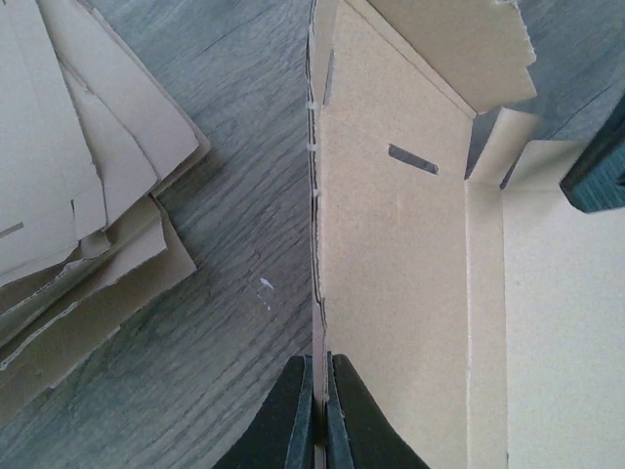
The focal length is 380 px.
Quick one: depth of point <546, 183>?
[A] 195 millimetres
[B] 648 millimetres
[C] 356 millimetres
A
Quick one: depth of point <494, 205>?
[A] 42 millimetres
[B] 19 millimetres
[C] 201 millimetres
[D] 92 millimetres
C
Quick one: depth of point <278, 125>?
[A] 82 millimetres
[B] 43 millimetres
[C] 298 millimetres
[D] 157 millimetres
C
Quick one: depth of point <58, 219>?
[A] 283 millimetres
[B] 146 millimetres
A
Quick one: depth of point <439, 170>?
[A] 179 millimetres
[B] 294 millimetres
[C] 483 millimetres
A
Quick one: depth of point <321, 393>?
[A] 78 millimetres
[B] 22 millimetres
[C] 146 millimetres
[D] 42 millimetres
A
